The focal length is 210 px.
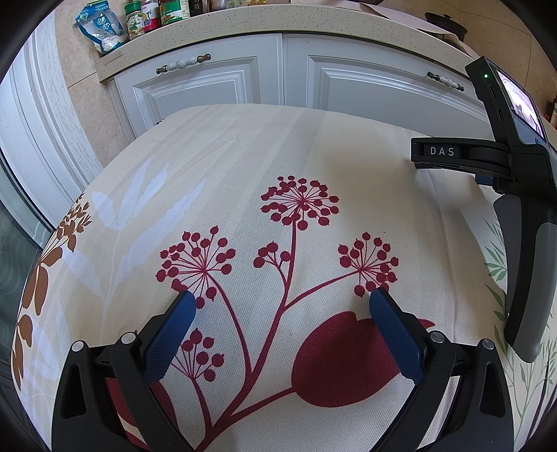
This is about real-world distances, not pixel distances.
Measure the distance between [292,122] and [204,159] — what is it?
117 mm

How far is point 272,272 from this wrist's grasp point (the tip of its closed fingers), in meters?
0.016

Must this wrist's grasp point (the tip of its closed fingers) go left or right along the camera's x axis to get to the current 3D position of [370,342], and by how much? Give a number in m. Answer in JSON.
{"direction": "right", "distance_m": 0.047}

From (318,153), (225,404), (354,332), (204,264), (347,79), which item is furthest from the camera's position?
(347,79)

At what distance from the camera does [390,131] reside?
0.752 ft

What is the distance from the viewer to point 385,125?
24.0 cm

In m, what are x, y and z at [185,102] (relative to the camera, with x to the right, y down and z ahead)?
(-0.210, -0.286, 0.369)

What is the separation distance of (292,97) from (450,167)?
1.260 ft

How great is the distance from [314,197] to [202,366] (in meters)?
0.134

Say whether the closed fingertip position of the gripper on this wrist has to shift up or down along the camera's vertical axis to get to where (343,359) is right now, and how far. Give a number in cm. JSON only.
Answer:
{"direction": "down", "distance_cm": 2.9}

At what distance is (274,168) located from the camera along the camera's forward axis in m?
0.178

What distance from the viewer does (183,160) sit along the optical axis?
192mm

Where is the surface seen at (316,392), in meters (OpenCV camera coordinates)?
(0.017, 0.078, 0.082)

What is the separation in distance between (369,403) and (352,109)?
1.702 ft

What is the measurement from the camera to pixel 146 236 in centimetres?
13.7

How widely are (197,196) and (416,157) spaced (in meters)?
0.192

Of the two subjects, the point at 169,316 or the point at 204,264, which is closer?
the point at 169,316

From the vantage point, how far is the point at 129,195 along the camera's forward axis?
0.167m

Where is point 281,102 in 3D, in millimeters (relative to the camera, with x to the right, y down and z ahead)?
(-1, -282, 398)

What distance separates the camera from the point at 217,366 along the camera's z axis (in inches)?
3.54

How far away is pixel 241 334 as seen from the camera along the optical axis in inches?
3.96

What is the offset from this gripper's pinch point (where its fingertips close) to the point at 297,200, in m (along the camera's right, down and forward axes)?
(0.012, -0.058, 0.024)

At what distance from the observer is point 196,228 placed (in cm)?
14.1

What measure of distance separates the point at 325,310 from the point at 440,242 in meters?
0.106

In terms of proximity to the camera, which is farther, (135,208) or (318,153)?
(318,153)

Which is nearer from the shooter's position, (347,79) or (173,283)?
(173,283)

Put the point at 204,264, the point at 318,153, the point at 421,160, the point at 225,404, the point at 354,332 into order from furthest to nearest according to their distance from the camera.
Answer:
the point at 318,153 → the point at 421,160 → the point at 204,264 → the point at 354,332 → the point at 225,404
